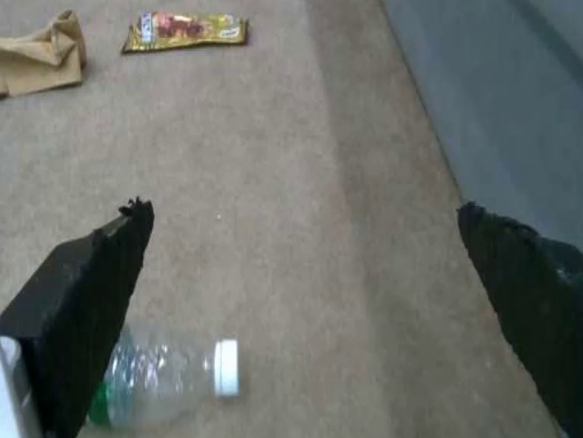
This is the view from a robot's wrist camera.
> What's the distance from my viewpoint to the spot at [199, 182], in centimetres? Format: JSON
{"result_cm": 44.1}
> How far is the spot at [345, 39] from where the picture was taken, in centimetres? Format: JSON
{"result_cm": 59.0}
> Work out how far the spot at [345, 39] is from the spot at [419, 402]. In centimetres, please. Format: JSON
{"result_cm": 42.9}
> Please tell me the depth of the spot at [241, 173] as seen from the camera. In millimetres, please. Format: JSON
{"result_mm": 447}
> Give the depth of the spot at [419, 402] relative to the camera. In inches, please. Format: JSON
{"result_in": 12.0}
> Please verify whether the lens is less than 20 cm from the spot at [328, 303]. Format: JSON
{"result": false}
